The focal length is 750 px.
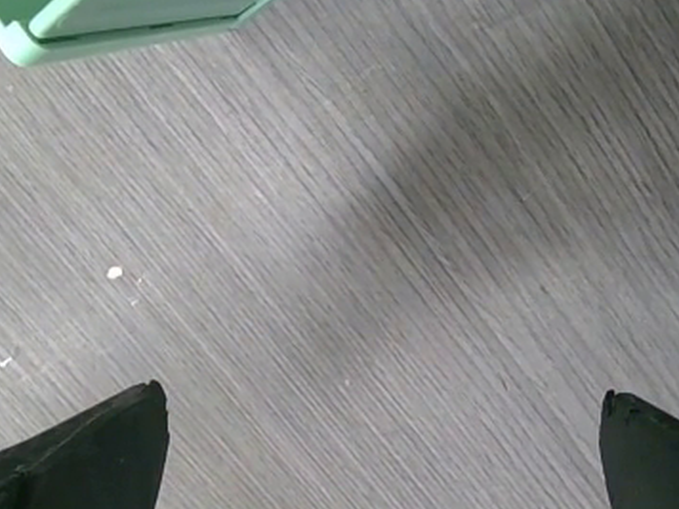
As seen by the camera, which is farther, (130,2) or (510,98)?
(510,98)

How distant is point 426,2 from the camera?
0.19m

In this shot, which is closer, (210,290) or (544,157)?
(544,157)

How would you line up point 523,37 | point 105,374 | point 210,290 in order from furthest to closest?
point 105,374
point 210,290
point 523,37

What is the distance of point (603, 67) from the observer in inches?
7.27

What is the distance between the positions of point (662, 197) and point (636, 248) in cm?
1.5

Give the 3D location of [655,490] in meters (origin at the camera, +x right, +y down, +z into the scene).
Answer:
(0.050, 0.037, 0.111)

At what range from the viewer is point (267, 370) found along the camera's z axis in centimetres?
24.2

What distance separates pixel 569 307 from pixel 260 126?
10.1 cm

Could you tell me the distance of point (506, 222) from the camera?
0.670ft

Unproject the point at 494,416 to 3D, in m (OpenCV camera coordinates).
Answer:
(0.048, 0.050, 0.225)

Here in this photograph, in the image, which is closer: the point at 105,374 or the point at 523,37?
the point at 523,37

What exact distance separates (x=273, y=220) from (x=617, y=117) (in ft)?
0.33

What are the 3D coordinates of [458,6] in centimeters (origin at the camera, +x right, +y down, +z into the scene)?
(3.0, -6.1, 19.0)

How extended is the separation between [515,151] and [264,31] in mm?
74

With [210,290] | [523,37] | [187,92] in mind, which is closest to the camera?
[523,37]

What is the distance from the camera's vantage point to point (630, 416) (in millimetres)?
124

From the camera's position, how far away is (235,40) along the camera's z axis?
0.21 meters

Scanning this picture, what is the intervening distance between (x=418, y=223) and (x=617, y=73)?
0.07 meters

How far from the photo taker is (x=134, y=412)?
0.432 feet

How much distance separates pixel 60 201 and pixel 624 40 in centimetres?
17.1

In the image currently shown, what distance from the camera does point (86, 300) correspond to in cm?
25.1

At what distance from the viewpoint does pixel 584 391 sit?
21.5 cm
